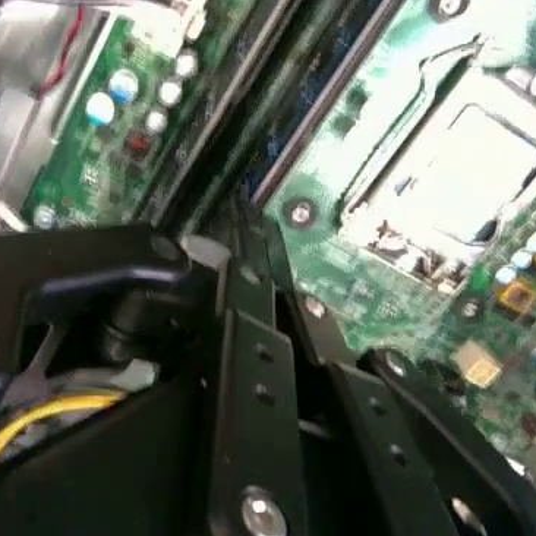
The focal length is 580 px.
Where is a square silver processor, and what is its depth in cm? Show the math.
Position in the image: (488, 147)
Edges: (386, 261), (530, 97)
Apparent size = √((530 - 386)² + (261 - 97)²) = 218 px
Actual size ≈ 6.6 cm
Depth = focal length · actual size / apparent size = 580 · 6.6 / 218 = 17.6 cm
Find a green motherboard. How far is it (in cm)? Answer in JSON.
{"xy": [472, 204], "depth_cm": 18.8}
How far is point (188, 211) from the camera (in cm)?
19.2
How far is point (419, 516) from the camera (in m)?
0.076
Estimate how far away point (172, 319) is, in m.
0.116
